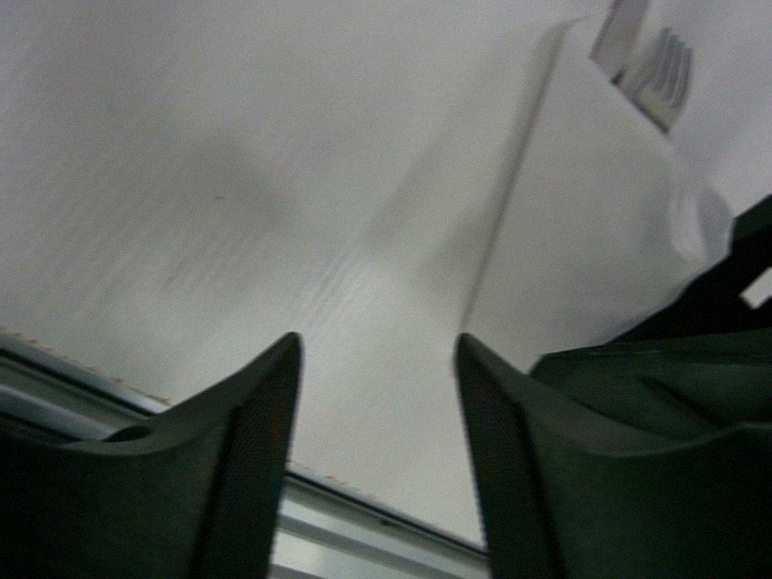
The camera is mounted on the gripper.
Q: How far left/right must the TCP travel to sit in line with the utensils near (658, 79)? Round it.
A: right: 0.15 m
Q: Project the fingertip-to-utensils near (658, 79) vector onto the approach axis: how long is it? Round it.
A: roughly 0.17 m
